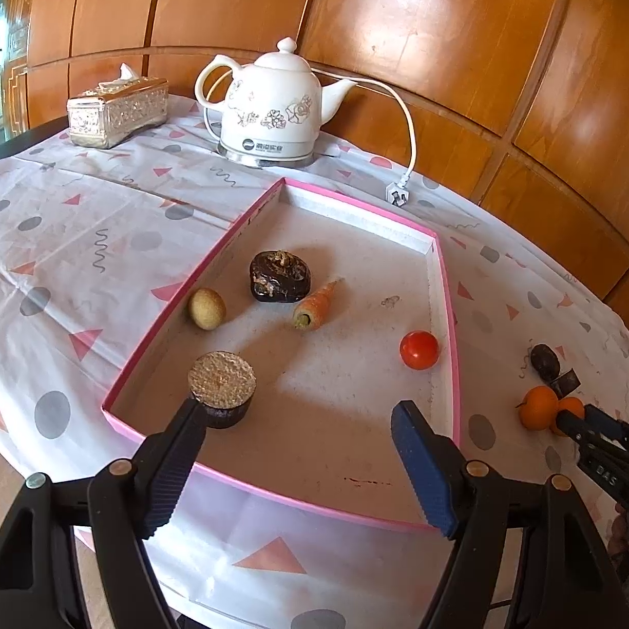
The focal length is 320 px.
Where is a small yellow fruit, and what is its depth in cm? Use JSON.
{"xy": [207, 310], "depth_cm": 19.0}
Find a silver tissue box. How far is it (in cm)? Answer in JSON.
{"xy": [108, 113], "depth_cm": 34.9}
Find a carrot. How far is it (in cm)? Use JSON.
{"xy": [310, 312], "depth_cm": 20.7}
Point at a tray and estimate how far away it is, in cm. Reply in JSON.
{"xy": [313, 444], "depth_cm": 17.0}
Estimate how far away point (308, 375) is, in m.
0.20
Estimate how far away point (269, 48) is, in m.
0.41
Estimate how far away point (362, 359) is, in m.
0.22
